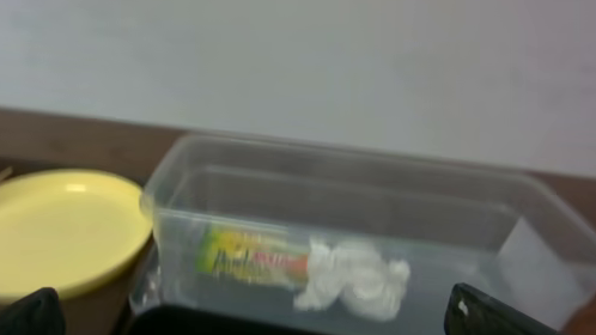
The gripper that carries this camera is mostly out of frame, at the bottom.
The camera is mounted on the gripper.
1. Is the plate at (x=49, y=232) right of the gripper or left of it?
Left.
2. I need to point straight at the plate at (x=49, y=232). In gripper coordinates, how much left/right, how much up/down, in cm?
It's 19.1 cm to the left and 13.0 cm down in the gripper's frame.
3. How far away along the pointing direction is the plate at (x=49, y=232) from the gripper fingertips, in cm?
It's 24.4 cm.
